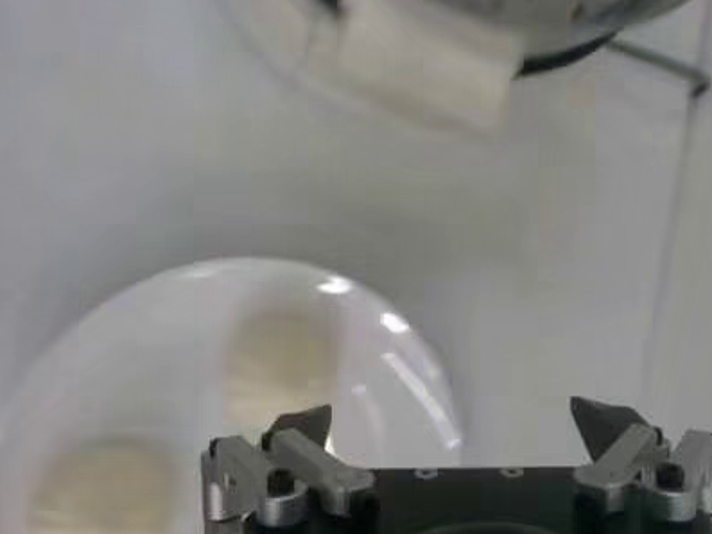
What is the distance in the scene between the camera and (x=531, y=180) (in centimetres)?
50.3

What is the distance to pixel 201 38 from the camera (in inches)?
16.95

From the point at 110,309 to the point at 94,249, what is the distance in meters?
0.04

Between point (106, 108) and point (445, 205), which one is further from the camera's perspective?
point (445, 205)

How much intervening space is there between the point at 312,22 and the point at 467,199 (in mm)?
224

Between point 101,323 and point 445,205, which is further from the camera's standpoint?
point 445,205

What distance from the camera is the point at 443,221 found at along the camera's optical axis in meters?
0.48

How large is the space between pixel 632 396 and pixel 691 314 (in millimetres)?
96

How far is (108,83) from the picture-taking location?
41.6 centimetres

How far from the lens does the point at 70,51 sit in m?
0.41

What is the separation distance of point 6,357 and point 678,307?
526 mm

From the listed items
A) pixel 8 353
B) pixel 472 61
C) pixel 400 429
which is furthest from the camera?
pixel 400 429

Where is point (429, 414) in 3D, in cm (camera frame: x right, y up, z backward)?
(6.0, -11.9, -47.0)

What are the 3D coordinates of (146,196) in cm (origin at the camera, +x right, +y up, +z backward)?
(-14.1, 4.8, -42.2)

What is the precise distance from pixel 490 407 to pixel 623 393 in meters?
0.14

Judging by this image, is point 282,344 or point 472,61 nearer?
point 472,61

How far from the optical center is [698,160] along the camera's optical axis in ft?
1.66

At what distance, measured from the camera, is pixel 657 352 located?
0.52 meters

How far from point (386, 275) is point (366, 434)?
124mm

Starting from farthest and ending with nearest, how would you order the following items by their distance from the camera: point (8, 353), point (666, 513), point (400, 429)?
point (400, 429) > point (8, 353) > point (666, 513)

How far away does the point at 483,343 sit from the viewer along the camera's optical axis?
1.615ft

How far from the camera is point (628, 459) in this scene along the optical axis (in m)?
0.16

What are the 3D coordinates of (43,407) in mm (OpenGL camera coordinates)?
(-198, -91, -402)
